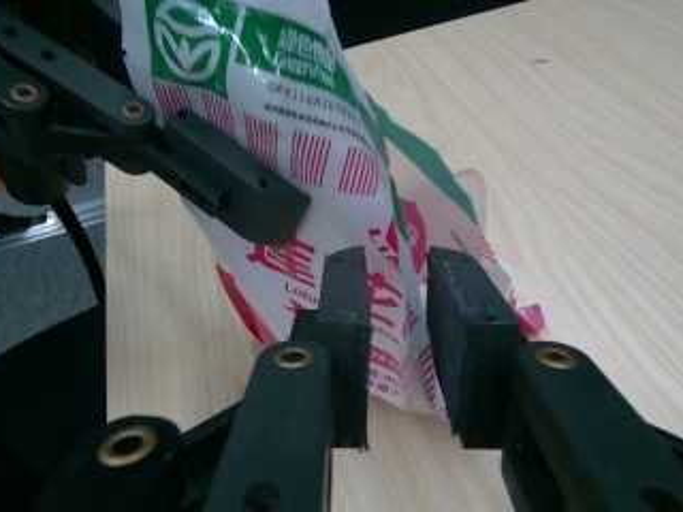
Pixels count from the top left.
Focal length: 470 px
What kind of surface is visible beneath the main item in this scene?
It is a light-coloured tabletop with a wood-grain pattern.

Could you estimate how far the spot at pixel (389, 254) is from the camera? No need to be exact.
About 13 centimetres.

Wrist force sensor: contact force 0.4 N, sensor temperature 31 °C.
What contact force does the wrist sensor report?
0.4 N

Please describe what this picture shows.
Black robotic gripper fingers are positioned around a white plastic package with red and green printing on a light wood-grain surface.

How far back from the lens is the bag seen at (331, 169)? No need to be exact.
Around 13 centimetres.

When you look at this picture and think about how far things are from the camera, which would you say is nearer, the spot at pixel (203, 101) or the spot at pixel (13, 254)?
Should be the spot at pixel (203, 101).

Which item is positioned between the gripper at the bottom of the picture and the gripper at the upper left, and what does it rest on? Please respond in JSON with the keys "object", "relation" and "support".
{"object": "plastic bag", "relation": "on", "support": "table"}

